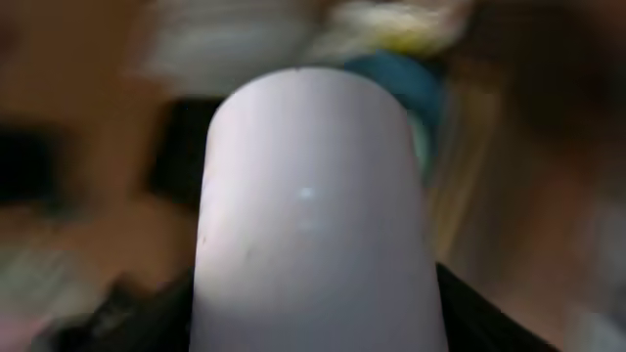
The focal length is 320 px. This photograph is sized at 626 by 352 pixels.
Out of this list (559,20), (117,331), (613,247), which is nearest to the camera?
(117,331)

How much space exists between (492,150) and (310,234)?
28.5 cm

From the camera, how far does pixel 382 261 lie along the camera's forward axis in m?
0.07

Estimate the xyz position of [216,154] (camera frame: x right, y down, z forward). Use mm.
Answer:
(-25, -6, 86)

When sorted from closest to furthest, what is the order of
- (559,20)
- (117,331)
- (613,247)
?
(117,331) < (613,247) < (559,20)

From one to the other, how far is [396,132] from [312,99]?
25 mm

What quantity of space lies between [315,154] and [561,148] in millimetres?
287

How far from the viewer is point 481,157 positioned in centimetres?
29.8

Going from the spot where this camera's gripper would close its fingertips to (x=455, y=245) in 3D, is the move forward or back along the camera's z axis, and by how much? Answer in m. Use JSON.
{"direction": "forward", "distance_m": 0.201}

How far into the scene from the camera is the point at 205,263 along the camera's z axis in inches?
2.95

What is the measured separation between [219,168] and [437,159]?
282 millimetres

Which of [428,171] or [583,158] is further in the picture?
[428,171]

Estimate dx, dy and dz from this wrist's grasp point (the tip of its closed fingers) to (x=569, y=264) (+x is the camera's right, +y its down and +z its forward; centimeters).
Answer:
(20.8, 3.7, 15.6)

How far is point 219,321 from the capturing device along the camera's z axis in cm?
6.6

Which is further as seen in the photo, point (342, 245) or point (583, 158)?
point (583, 158)

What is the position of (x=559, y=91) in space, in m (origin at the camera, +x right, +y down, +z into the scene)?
(0.219, -0.073, 0.275)

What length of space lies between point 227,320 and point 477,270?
0.28 meters

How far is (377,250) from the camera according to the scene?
69mm

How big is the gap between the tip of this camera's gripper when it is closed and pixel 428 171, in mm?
260

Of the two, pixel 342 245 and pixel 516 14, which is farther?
pixel 516 14

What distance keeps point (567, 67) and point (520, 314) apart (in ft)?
0.71

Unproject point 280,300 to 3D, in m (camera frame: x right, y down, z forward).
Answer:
(-0.006, 0.025, 0.063)

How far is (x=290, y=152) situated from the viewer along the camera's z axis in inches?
2.97

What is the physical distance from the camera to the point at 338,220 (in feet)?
0.23

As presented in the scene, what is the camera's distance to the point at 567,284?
0.820 ft

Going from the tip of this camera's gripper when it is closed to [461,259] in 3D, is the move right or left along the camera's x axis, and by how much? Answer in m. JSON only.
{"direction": "right", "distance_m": 0.139}

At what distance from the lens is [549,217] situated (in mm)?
264
